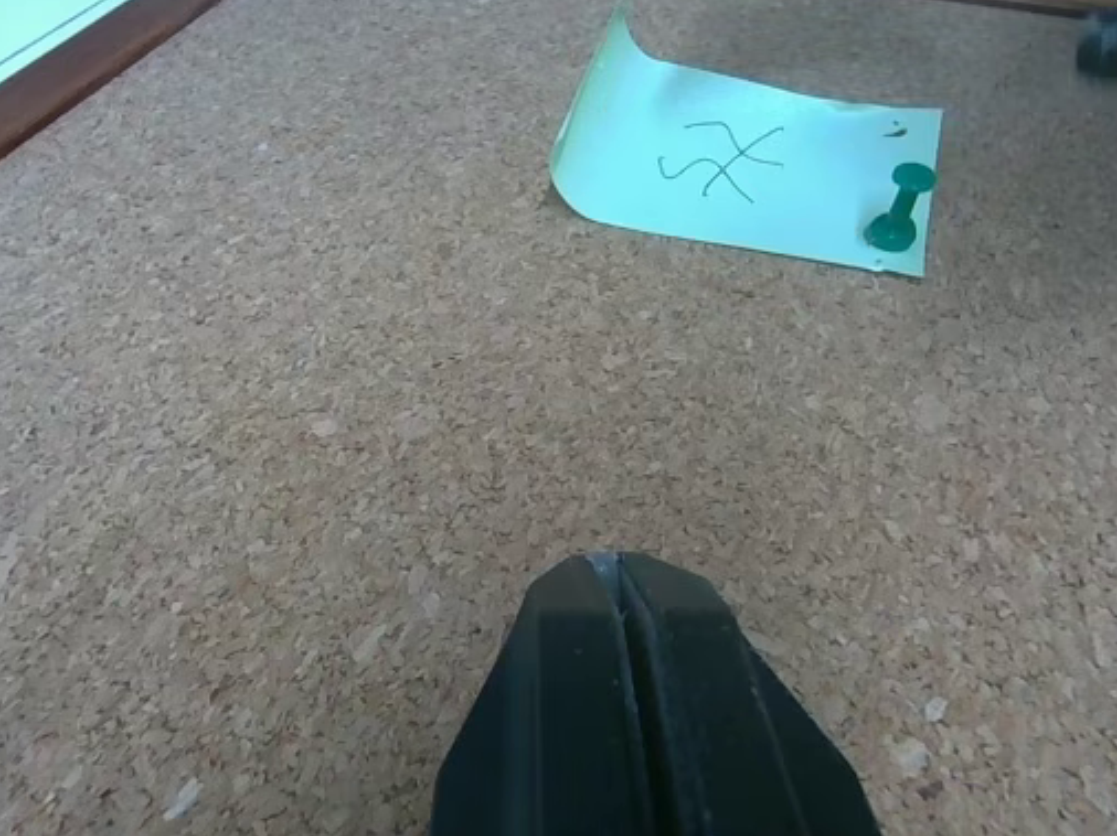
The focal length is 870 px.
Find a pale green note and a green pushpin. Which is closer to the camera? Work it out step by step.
Pale green note: pixel (672, 148), depth ≈ 16.6 cm
Green pushpin: pixel (892, 230), depth ≈ 14.5 cm
Depths: 14.5 < 16.6
Closer to the camera: green pushpin
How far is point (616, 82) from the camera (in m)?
0.181
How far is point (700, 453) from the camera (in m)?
0.119
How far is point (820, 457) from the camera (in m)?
0.119
